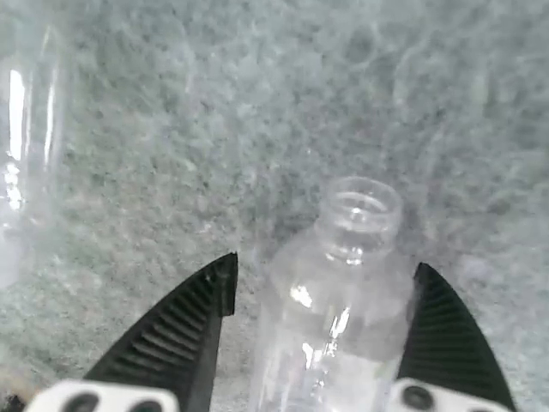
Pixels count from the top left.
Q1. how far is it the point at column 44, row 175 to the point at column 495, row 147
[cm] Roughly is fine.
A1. 14 cm

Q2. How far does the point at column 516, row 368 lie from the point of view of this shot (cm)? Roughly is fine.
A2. 14 cm

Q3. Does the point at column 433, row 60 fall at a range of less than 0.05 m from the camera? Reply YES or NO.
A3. NO

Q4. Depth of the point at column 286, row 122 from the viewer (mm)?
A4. 110 mm

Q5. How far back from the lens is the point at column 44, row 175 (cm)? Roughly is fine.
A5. 13 cm

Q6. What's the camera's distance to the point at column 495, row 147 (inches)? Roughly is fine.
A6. 4 in

